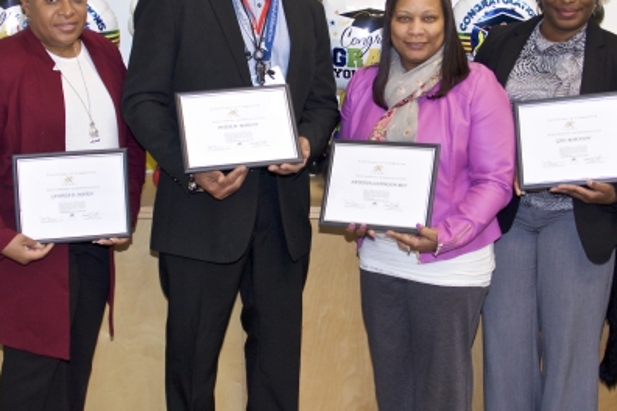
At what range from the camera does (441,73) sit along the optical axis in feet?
7.68

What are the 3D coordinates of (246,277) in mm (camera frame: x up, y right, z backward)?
(-217, -185, -2656)

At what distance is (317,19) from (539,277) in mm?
995

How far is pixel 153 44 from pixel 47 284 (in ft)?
2.36

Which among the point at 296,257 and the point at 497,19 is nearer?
the point at 296,257

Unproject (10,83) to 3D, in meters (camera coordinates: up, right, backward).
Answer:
(0.32, -0.79, -2.30)

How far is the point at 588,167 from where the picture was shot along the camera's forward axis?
2402 millimetres

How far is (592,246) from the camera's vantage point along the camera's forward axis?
2480 mm

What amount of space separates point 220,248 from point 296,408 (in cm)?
68

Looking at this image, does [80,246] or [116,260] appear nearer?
[80,246]

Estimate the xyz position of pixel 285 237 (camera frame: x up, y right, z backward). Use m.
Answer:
(-0.09, -0.07, -2.55)

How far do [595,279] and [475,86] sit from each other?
67cm

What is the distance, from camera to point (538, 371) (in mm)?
2742

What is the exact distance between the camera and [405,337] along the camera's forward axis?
2.57 metres

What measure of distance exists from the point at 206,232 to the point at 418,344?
674 mm

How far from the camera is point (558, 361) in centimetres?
261

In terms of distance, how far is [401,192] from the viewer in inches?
92.1

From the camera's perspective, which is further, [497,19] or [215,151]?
[497,19]

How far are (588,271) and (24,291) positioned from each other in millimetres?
1579

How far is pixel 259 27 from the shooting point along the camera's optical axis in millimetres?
2464

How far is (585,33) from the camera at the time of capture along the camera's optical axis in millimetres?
2491
